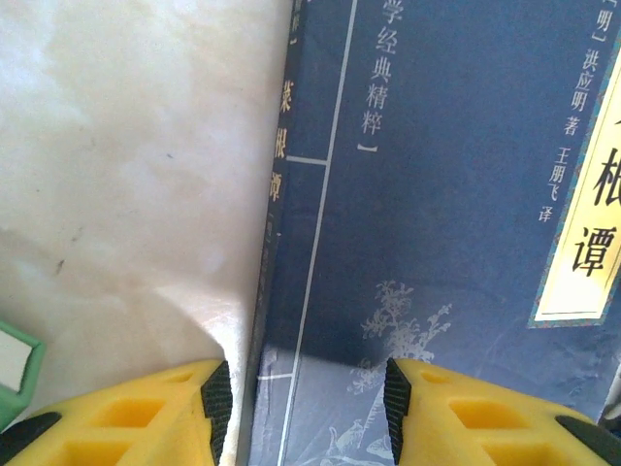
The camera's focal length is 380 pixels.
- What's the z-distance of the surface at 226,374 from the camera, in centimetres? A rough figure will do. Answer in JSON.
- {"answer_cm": 9}
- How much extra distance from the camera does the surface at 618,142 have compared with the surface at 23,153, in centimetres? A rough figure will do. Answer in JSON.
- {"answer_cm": 4}
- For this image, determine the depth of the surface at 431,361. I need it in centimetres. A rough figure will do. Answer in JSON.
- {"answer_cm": 11}
